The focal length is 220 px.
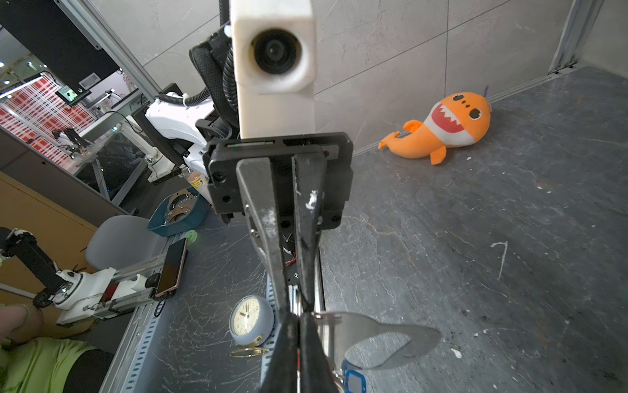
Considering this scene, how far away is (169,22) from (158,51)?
7.3 centimetres

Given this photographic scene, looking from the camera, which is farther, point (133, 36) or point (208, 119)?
point (133, 36)

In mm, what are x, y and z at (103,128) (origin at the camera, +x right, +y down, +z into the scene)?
(-684, -223, 767)

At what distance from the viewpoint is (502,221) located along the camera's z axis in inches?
15.52

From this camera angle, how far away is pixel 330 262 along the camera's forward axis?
487mm

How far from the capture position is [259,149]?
5.34 inches

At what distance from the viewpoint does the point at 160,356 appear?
0.518 metres

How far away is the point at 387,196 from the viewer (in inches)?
20.84

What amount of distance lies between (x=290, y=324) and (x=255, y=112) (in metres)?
0.105

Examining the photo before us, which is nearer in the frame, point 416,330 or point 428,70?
point 416,330

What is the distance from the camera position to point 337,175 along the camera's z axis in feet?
0.511

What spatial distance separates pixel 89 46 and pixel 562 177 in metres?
1.142

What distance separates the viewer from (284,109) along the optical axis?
0.424 feet

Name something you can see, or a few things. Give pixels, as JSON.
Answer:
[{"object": "blue tag", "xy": [353, 379]}]

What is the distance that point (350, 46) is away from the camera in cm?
55.5

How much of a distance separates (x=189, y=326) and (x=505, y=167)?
0.780 meters

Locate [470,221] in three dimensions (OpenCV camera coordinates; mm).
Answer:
(324, 43, 416)

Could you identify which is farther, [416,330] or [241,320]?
[241,320]
